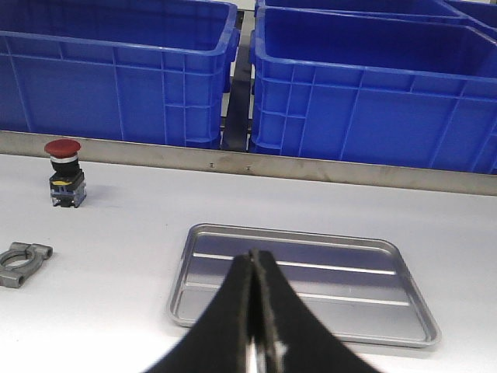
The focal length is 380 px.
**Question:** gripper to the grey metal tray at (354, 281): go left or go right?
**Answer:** My answer: right.

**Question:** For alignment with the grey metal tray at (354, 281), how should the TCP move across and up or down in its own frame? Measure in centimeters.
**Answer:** You'd move 10.6 cm to the right and 16.6 cm down.

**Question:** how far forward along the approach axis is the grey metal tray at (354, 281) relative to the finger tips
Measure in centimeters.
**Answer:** About 23.3 cm along the axis.

